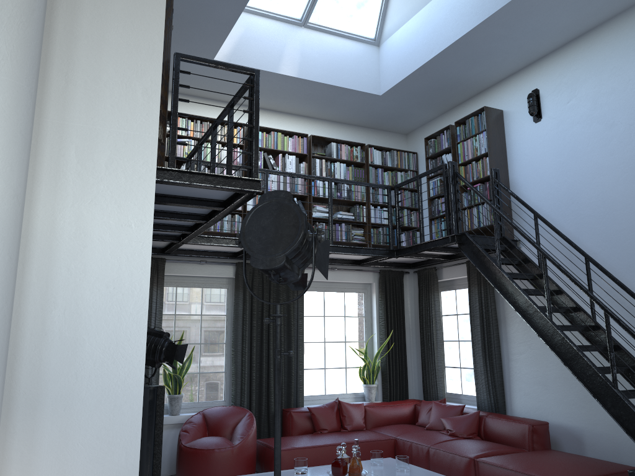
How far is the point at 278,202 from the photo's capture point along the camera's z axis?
2.47 m

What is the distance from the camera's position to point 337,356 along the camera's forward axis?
24.4 ft

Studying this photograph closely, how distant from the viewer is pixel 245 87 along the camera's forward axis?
4193mm

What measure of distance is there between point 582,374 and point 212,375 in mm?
4120

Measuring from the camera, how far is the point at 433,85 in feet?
22.6

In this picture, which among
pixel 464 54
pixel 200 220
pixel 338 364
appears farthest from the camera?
pixel 338 364

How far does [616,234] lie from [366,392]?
374 cm

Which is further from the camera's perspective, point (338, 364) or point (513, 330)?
point (338, 364)

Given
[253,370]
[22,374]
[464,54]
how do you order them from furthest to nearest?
[253,370] > [464,54] > [22,374]

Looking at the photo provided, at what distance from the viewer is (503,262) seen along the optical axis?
5.69 metres

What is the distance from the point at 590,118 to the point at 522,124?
0.91 m

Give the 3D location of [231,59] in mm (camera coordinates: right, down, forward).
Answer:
(-985, -1798, 6300)

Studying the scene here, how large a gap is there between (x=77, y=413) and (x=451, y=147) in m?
6.06

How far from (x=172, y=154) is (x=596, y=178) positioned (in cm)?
417

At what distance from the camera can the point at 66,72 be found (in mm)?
1970

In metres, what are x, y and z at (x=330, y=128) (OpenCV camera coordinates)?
(0.18, -1.27, 7.96)

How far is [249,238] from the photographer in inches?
95.6

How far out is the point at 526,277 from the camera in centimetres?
554

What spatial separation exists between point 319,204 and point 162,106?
4.10 m

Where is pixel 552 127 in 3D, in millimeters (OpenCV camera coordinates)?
(2571, -971, 6019)

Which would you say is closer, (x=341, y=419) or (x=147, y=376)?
(x=147, y=376)

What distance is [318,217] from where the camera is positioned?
7.24 m

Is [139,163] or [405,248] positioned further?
[405,248]
